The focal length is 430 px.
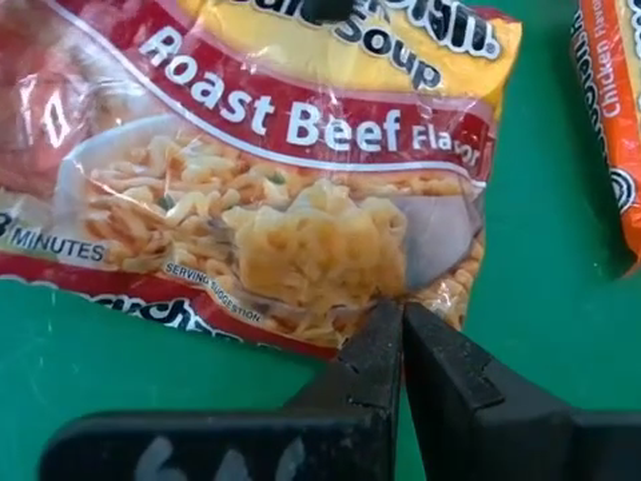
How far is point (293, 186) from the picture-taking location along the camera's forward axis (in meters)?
0.10

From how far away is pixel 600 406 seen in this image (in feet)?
0.40

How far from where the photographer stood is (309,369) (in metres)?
0.12

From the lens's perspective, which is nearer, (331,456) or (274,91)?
(331,456)

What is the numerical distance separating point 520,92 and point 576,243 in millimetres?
60

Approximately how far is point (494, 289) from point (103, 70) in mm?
116

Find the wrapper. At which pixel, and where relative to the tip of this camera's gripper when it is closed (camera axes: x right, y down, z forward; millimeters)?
[251,174], offset (-35, -34, -13)

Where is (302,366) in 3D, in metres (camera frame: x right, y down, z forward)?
(-0.005, 0.033, 0.115)

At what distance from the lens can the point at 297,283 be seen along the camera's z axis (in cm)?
9.9

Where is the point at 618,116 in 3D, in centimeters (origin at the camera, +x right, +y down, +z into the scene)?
(9.8, -4.1, 13.3)

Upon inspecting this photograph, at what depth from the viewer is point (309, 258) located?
0.10m

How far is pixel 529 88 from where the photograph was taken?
15.7 cm

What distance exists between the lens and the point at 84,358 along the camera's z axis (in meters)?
0.11

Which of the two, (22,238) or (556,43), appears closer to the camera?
(22,238)

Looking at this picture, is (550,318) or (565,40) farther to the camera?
(565,40)

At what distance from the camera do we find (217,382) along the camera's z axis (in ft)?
0.36

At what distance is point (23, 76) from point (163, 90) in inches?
1.10

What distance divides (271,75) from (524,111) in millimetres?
103
